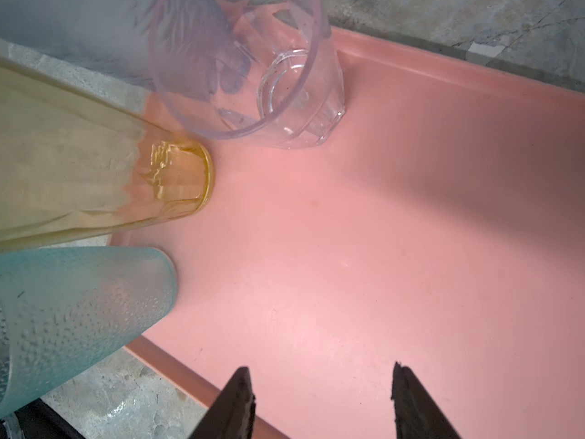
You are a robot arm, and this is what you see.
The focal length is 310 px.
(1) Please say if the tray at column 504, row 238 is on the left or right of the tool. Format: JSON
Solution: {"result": "right"}
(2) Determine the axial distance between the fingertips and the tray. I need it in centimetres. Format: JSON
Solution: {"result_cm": 9.5}
